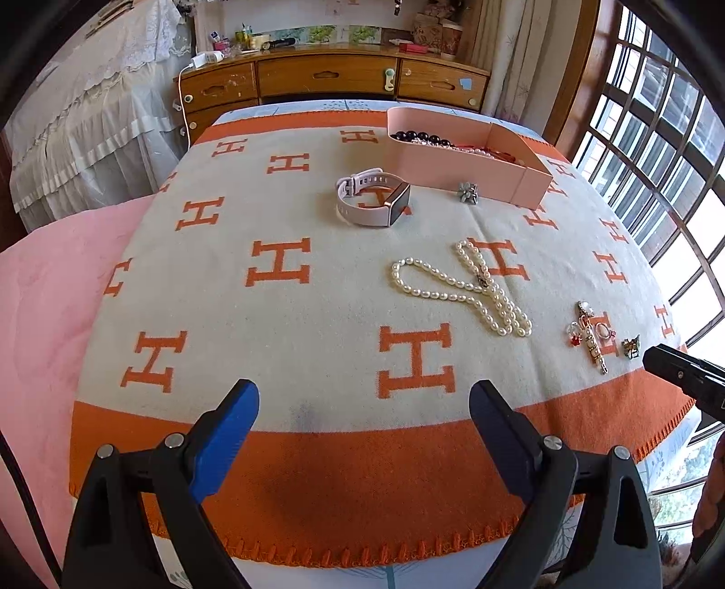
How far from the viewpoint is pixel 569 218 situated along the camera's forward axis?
0.851ft

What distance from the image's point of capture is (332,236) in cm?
21.1

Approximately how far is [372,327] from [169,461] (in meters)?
0.13

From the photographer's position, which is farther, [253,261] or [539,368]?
[253,261]

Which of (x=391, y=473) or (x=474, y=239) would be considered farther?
(x=474, y=239)

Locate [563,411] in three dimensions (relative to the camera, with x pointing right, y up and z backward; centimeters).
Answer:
(13.7, -7.0, -14.2)

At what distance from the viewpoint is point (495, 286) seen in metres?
0.19

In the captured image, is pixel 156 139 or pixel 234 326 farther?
pixel 156 139

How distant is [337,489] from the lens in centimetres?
12.0

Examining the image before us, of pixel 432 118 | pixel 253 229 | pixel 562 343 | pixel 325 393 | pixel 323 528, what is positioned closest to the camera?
pixel 323 528

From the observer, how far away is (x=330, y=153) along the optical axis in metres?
0.28

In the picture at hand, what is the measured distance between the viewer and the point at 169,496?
0.04m

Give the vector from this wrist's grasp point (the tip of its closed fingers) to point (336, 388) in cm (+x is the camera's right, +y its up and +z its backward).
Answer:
(-1.3, -1.0, -1.9)

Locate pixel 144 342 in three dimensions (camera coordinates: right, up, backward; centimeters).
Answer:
(-15.4, -2.5, -15.4)

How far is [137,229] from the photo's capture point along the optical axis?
21.6cm

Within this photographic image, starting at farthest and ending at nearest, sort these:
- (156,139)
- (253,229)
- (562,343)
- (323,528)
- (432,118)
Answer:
(156,139) → (432,118) → (253,229) → (562,343) → (323,528)

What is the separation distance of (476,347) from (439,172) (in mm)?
173

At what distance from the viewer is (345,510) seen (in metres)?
0.11

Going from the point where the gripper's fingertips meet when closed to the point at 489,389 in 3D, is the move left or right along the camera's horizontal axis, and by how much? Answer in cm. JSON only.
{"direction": "right", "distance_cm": 5.1}

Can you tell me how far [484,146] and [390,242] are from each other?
0.25 metres

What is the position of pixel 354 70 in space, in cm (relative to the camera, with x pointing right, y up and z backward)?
(-2.1, 81.9, -70.2)

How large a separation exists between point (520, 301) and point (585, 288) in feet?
0.31

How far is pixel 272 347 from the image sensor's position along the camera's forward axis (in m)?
0.16

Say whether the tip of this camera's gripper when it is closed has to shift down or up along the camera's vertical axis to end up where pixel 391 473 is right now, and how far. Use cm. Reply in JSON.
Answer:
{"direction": "down", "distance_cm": 5.1}

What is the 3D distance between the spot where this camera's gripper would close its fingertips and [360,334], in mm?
42

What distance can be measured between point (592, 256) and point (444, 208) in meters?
0.18

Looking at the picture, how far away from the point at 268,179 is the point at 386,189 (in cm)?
12.0
